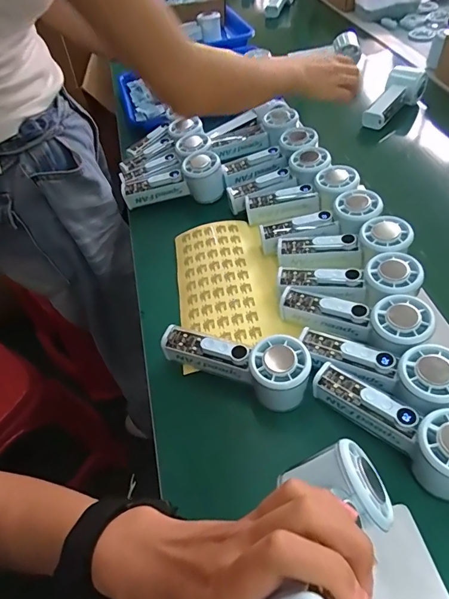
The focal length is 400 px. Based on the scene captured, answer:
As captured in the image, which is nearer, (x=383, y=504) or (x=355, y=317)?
(x=383, y=504)

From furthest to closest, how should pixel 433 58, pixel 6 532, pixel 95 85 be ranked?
pixel 95 85 → pixel 433 58 → pixel 6 532

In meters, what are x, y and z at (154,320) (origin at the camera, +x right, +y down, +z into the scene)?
(-0.087, 0.026, 0.498)

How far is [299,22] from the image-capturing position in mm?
1420

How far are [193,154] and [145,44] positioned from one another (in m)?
0.15

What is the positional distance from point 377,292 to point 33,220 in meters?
0.46

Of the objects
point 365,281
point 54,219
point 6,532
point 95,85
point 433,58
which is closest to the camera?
point 6,532

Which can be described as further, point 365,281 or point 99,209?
point 99,209

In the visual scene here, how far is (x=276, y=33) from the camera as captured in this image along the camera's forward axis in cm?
119.7

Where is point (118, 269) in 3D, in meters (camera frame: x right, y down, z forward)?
(-0.169, -0.047, 0.644)

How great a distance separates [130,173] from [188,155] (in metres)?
0.10

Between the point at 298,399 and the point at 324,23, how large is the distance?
1.47 meters

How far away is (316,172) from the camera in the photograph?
0.56 m

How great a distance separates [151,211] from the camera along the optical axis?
623 mm

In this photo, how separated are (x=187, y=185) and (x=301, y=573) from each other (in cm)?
52.8

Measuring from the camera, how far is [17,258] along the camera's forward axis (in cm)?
60.7

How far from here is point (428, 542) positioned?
0.32 meters

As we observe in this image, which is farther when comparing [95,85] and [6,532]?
[95,85]

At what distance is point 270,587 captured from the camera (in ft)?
0.57

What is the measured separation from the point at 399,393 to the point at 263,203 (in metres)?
0.31

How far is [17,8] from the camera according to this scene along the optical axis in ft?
1.43

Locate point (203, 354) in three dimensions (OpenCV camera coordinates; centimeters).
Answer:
(-2.2, 5.6, 41.2)

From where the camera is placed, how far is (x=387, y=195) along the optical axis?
79.0 centimetres
